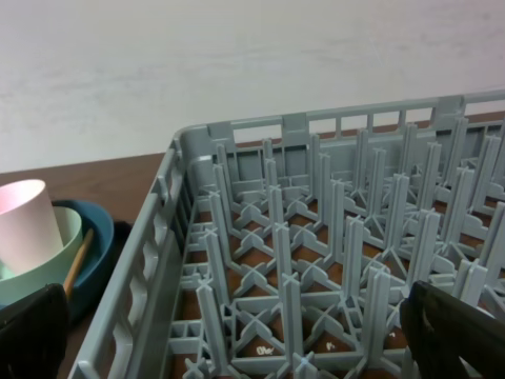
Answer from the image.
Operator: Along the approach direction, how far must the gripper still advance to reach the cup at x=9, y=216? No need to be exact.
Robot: Approx. 20 centimeters.
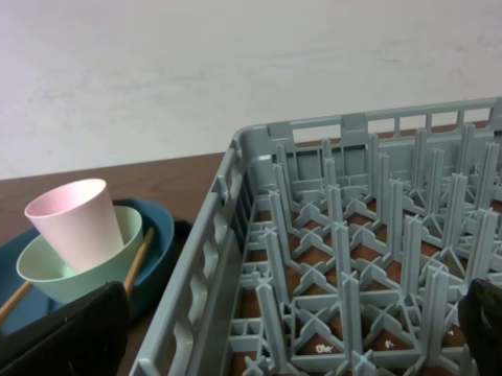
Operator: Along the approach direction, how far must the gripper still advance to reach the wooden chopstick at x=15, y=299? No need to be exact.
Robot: Approx. 16 centimeters.
